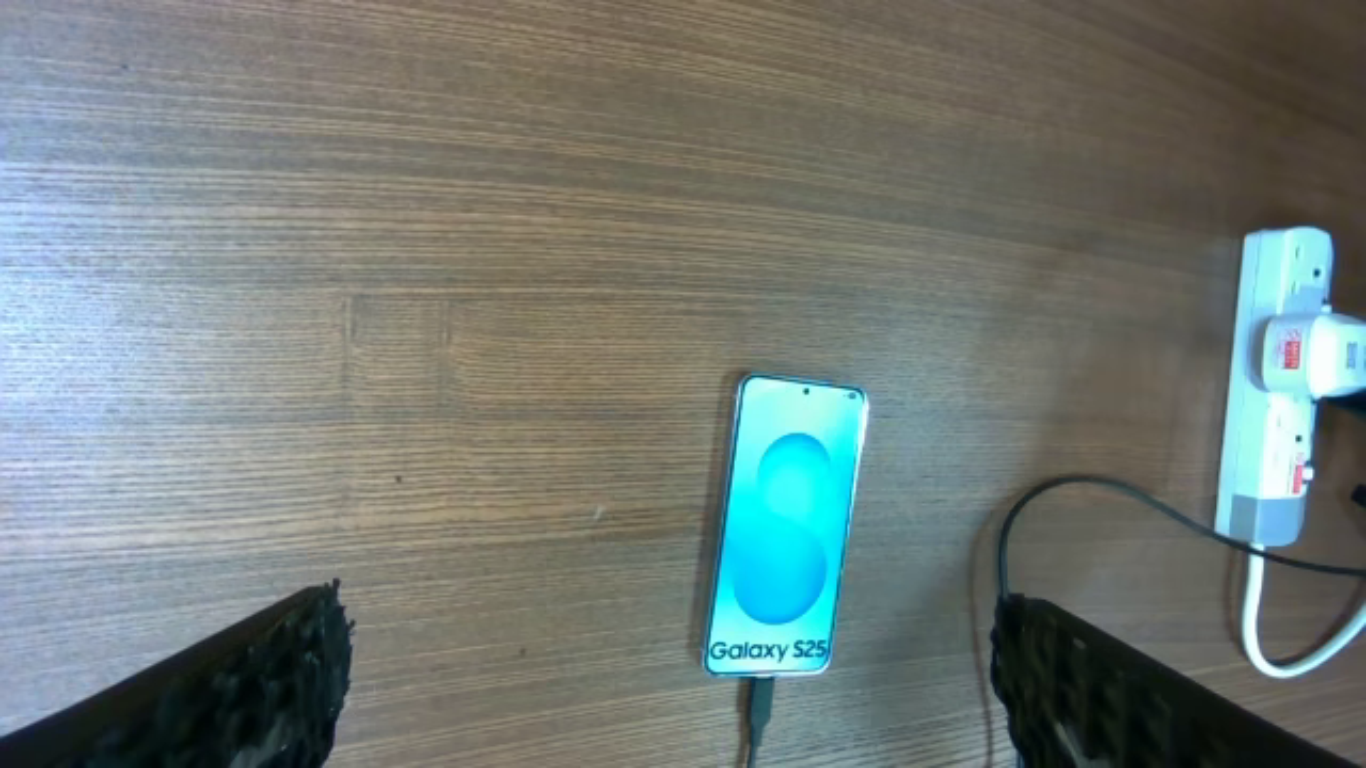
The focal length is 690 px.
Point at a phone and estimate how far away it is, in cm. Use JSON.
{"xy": [799, 417], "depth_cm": 33.5}
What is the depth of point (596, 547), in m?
0.313
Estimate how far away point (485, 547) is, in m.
0.296
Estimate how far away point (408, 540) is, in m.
0.285
